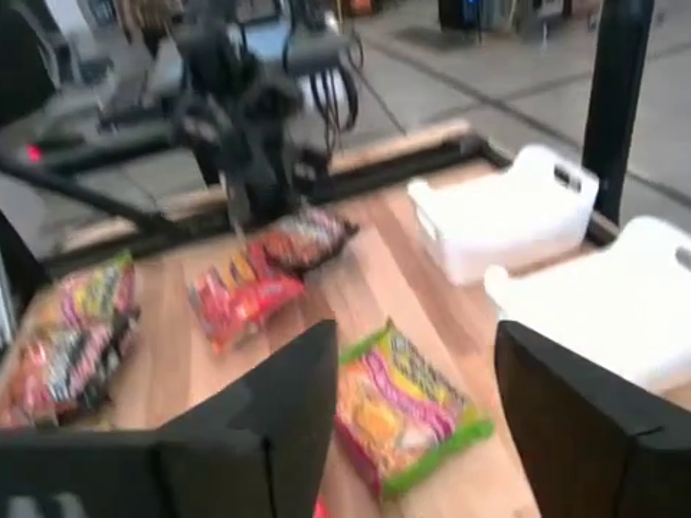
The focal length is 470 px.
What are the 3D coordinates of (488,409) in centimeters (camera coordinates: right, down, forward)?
(12.6, 13.2, 40.2)

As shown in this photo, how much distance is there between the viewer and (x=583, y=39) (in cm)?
394.0

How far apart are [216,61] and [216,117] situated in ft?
0.28

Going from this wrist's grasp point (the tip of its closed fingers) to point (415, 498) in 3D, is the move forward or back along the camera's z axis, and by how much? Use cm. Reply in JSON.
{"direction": "forward", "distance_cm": 24.7}

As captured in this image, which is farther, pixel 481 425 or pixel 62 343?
pixel 62 343

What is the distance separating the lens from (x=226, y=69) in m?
0.55

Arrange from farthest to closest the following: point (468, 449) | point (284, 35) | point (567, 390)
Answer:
point (284, 35) > point (468, 449) > point (567, 390)

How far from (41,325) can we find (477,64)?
4012 mm

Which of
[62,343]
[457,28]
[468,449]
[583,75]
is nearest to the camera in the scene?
[468,449]

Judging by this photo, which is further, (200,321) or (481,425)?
(200,321)

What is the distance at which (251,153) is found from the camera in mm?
506

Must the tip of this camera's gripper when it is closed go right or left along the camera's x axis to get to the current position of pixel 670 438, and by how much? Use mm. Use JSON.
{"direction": "right", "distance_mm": 22}

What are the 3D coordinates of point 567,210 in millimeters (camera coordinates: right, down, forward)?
(251, -54, 510)

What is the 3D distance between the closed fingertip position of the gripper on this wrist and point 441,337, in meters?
0.39

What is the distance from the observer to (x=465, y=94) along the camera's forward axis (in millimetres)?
3371

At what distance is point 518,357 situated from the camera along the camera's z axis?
88mm

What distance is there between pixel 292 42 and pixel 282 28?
155 mm

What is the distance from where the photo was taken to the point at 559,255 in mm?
543

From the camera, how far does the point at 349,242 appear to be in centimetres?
65.8

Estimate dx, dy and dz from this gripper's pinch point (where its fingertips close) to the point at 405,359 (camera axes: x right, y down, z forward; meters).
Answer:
(0.037, 0.072, 0.314)

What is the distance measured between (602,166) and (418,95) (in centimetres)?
219.8

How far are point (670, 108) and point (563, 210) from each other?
290.6 cm

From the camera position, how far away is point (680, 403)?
36.7cm

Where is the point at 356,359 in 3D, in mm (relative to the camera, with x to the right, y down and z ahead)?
(11, 93, 438)

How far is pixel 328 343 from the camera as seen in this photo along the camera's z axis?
91mm

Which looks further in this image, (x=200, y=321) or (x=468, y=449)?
(x=200, y=321)
